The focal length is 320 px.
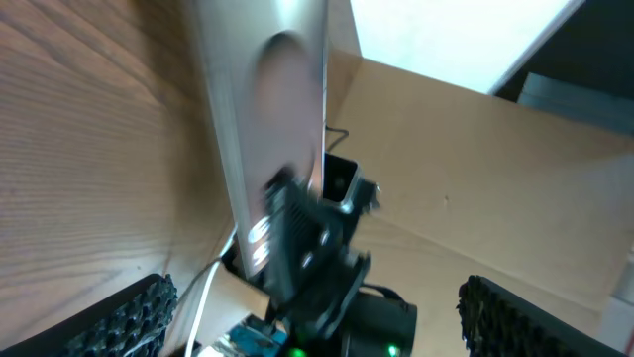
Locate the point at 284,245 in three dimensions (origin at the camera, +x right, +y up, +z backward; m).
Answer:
(-0.020, -0.039, -0.189)

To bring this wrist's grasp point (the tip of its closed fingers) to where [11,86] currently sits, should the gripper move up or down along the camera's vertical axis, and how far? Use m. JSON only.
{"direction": "up", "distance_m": 0.089}

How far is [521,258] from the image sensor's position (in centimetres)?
77.5

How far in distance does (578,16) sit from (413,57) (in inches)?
13.36

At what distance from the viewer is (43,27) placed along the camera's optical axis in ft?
0.637

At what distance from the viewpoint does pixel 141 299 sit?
0.084m

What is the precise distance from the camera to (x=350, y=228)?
262 mm

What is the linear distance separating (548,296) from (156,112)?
89.5cm

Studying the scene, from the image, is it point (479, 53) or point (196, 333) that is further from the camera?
point (479, 53)

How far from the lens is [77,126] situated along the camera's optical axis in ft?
0.783

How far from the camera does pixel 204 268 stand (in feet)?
1.726

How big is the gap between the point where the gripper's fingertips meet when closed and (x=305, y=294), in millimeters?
122

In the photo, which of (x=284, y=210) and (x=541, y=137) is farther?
(x=541, y=137)

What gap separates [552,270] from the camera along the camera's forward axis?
754 millimetres

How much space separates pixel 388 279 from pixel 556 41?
2.122ft

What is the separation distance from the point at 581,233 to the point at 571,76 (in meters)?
0.361

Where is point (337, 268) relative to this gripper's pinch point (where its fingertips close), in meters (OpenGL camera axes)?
(0.013, -0.030, -0.132)

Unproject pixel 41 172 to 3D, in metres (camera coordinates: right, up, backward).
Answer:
(-0.199, 0.005, -0.227)

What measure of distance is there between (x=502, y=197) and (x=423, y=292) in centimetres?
31.1

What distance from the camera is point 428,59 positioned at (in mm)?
797

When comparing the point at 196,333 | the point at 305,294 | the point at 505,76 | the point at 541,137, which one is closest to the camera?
the point at 305,294

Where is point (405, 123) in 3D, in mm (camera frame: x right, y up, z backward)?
(235, 151, -881)

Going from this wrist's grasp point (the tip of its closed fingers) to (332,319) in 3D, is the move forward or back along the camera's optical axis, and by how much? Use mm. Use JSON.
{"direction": "forward", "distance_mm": 113}

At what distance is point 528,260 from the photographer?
30.33 inches

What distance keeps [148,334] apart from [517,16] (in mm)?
651

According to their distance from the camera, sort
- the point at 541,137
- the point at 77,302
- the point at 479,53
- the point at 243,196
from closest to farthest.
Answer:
the point at 243,196 < the point at 77,302 < the point at 479,53 < the point at 541,137

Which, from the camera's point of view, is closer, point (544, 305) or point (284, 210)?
point (284, 210)
